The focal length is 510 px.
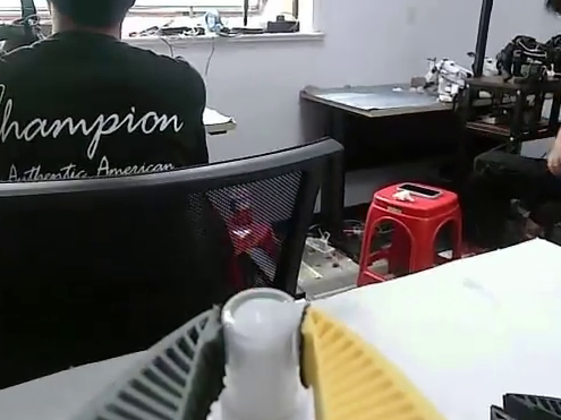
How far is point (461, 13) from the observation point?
2652 millimetres

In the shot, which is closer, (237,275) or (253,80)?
(237,275)

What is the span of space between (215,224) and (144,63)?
370 mm

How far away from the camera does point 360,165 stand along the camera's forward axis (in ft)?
7.810

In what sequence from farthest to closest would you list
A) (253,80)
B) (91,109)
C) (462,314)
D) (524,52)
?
1. (253,80)
2. (524,52)
3. (91,109)
4. (462,314)

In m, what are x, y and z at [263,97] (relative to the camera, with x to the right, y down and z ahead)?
(-0.076, -0.500, 2.278)

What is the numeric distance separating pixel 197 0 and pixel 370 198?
1.209 m

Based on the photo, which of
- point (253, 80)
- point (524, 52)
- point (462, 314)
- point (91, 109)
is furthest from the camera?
point (253, 80)

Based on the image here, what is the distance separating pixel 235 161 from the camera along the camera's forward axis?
0.529m

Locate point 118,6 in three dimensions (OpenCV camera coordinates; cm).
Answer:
(-24.9, -31.3, 78.8)

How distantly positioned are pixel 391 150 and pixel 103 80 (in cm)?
181.1

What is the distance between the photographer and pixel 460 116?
210.3cm

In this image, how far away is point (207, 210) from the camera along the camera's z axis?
22.47 inches

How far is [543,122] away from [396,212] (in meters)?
0.772

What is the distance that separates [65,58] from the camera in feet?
2.509

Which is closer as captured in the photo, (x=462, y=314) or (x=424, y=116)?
(x=462, y=314)

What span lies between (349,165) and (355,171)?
0.074 m

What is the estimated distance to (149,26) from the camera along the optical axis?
2.161m

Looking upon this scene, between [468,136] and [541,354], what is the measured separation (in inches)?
67.33

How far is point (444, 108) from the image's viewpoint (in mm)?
2070

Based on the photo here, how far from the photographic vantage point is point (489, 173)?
184.8 cm

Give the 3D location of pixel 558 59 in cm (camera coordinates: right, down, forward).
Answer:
(101.3, -55.0, 188.6)

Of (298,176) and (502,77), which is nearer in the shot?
(298,176)
